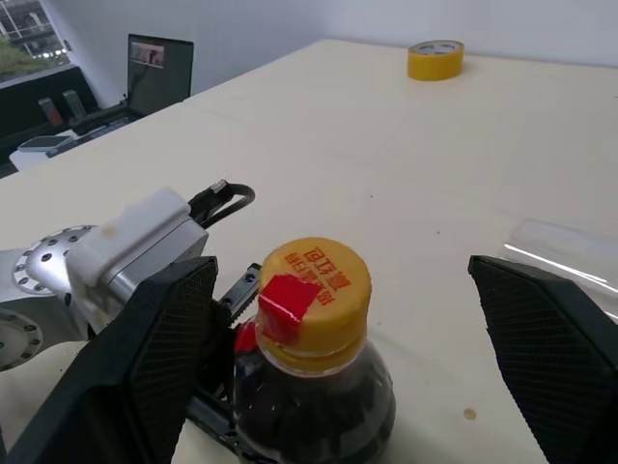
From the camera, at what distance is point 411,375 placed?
235 millimetres

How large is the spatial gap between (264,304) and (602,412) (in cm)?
7.1

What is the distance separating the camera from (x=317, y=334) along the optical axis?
0.311ft

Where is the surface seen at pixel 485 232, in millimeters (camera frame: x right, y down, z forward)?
(150, 0, 313)

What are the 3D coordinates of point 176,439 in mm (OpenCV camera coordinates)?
(-26, 42, 75)

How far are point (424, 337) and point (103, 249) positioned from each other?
0.665 ft

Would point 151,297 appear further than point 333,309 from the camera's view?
No

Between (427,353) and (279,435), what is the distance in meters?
0.152

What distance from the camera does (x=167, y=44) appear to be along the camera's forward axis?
33.12 inches

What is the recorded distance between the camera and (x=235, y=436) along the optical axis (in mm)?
151

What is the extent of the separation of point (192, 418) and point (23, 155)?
0.995m

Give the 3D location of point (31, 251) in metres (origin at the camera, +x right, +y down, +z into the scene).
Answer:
(-0.160, 0.012, 0.219)

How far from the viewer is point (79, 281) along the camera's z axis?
0.138m

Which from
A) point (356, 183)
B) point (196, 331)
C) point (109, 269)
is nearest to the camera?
point (196, 331)

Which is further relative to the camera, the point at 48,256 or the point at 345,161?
the point at 345,161

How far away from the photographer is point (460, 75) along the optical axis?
562 millimetres

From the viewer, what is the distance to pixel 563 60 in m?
0.542

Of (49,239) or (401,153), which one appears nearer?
(49,239)

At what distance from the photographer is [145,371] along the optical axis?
0.203 ft

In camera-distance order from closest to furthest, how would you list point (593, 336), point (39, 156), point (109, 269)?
point (593, 336) → point (109, 269) → point (39, 156)

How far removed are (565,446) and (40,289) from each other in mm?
235

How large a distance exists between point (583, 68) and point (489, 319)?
59.9 cm

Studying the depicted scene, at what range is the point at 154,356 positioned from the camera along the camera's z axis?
0.213 feet
